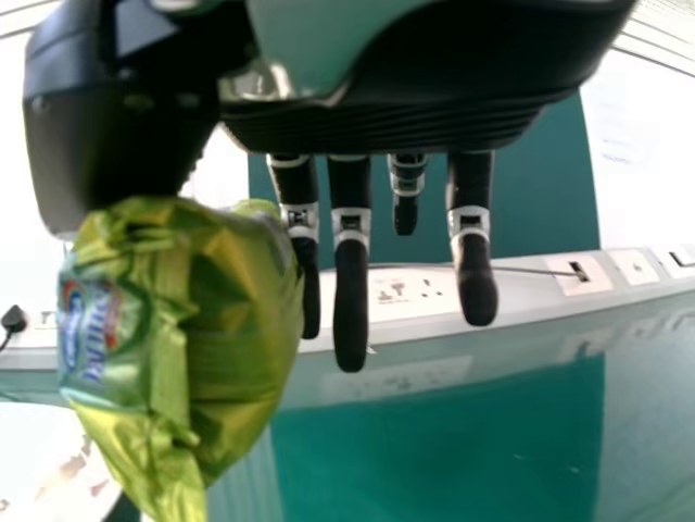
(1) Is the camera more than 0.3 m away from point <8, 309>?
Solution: Yep.
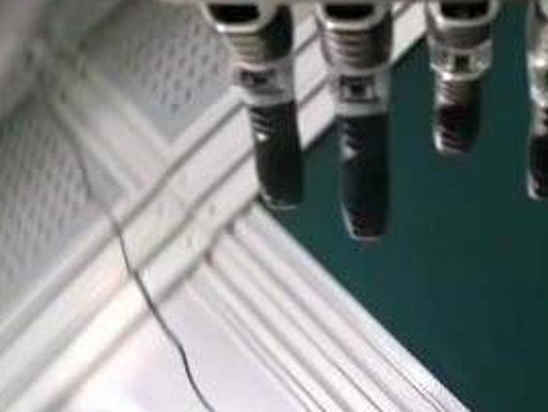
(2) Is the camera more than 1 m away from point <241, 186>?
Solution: Nope.
